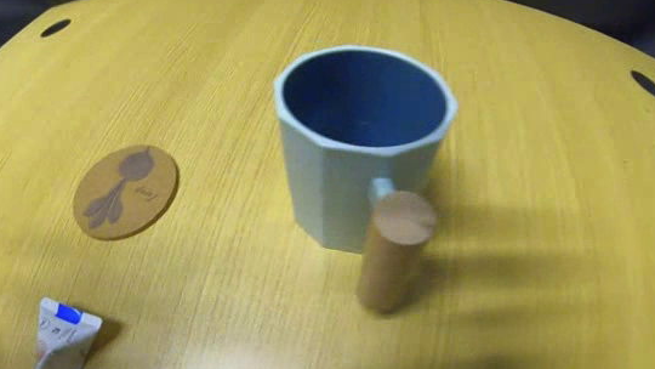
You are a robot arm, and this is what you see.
[request] Depth-wise, which is further back, the desk seen at (575, 314) or the surface at (62, 151)?
[reply] the surface at (62, 151)
[request] Depth-wise, which is further back, the surface at (540, 28) or the surface at (79, 236)?
[reply] the surface at (540, 28)
[request] Depth-wise, which is further back, the surface at (249, 55) or the surface at (387, 3)?
[reply] the surface at (387, 3)
[request] Depth-wise, which is further back, the surface at (199, 189) or the surface at (465, 63)?
[reply] the surface at (465, 63)
[request] In the actual world, the desk seen at (575, 314) is how far from the surface at (79, 236), in millimeters?
[reply] about 330 mm
